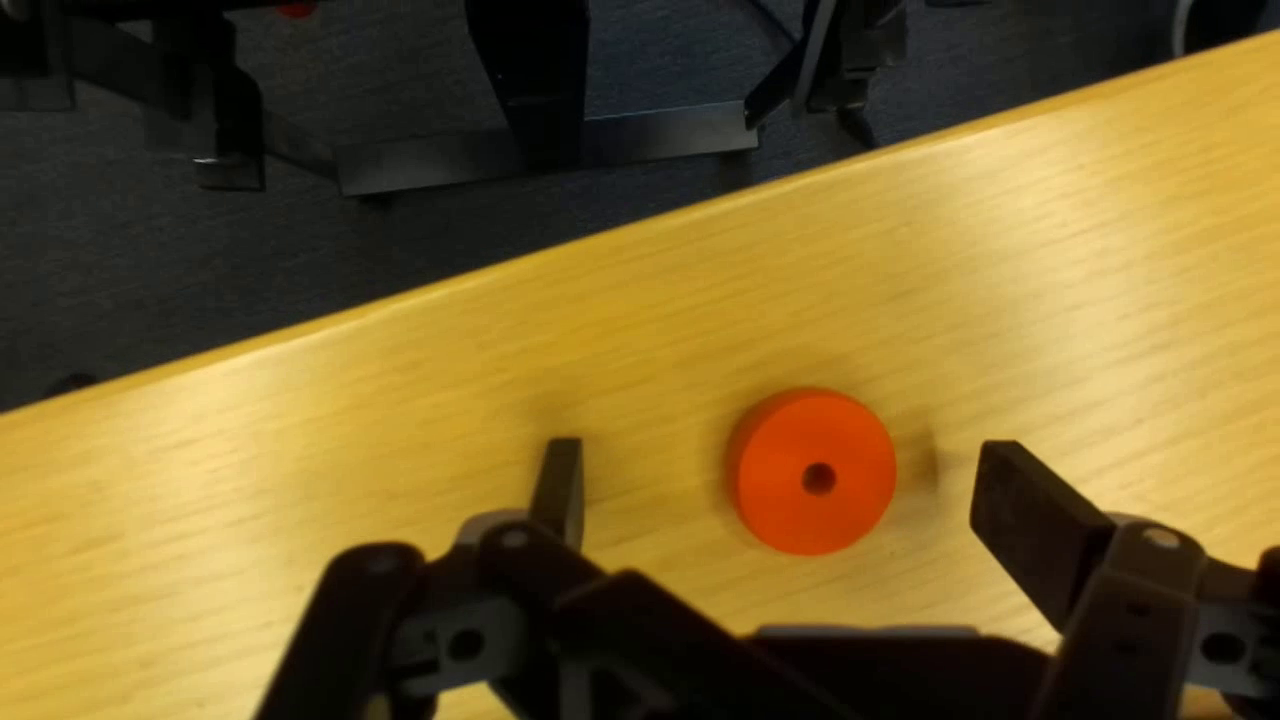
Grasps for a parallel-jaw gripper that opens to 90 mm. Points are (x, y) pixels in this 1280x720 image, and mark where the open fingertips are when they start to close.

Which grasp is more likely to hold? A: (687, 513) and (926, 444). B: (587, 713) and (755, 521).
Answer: A

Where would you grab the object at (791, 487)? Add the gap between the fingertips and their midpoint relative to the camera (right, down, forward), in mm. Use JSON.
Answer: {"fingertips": [[720, 565], [891, 368]], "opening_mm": 59, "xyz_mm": [36, 23, 166]}

